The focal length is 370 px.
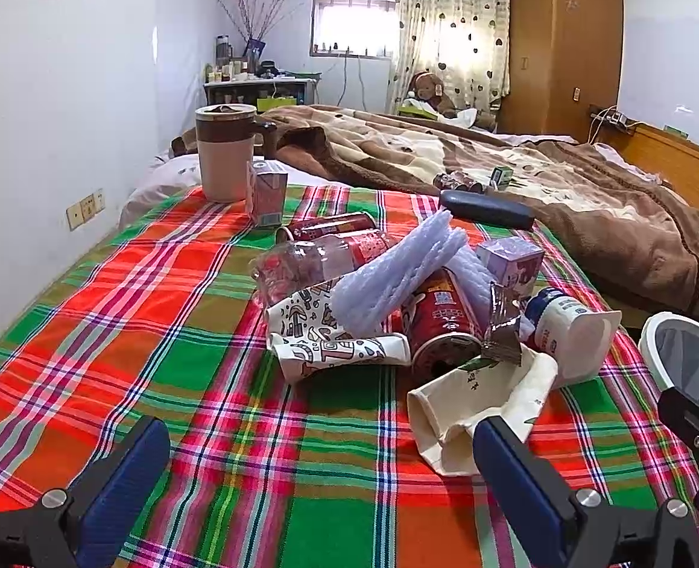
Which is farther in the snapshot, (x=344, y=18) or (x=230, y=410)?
(x=344, y=18)

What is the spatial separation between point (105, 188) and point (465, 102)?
8.129 ft

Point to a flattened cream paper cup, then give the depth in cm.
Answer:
[479, 402], 20.2 cm

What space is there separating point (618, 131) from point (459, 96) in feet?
4.133

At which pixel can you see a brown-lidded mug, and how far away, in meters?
(225, 151), 0.464 meters

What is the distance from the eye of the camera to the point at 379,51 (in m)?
2.426

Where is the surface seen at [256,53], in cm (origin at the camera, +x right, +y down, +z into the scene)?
(-66.1, -175.6, 235.4)

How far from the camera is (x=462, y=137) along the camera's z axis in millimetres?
1779

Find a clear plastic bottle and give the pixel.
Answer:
(316, 263)

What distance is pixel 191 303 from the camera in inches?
11.35

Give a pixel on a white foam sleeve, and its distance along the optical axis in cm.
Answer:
[397, 275], 23.8 cm

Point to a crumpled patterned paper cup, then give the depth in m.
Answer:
[328,336], 0.229 m

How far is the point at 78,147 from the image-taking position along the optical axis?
1.105 metres

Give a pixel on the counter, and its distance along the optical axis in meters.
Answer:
(87,348), 0.228 meters

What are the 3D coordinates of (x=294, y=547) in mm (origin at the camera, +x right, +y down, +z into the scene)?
(-23, 118, 135)

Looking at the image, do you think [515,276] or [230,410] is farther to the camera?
[515,276]

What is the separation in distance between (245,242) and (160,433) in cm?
31.6

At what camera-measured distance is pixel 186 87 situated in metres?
1.910

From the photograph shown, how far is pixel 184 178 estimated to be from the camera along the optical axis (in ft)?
2.267

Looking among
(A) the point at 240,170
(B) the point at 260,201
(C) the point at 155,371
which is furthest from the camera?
(A) the point at 240,170

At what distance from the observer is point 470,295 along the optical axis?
0.262 m

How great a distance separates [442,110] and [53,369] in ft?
9.086

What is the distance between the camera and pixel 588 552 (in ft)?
0.148
